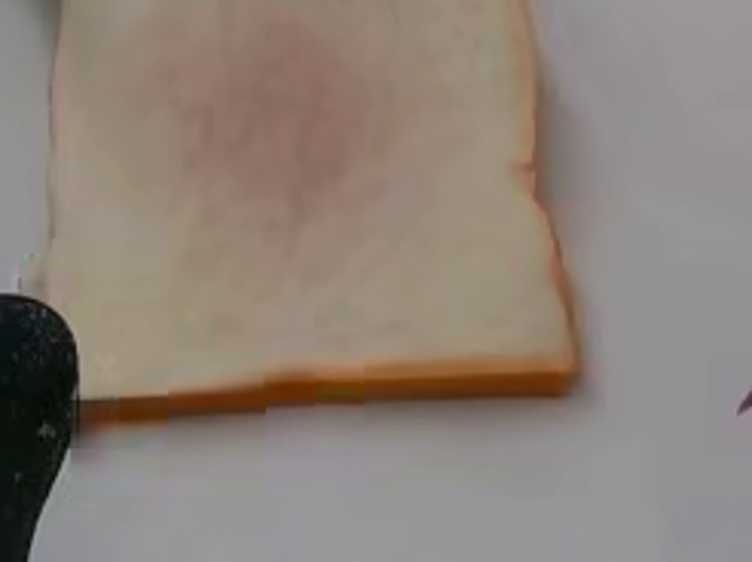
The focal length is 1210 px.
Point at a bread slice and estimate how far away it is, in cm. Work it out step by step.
Pixel: (298, 215)
Opposite edges: (54, 158), (533, 129)
Size in pixels = √((533 - 54)² + (158 - 129)²) = 480 px
Physical size ≈ 10.9 cm
Depth = focal length · physical size / size in pixels = 1210 · 10.9 / 480 = 27.5 cm
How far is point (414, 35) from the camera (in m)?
0.285
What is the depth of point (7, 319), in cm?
9.6
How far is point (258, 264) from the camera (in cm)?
25.3
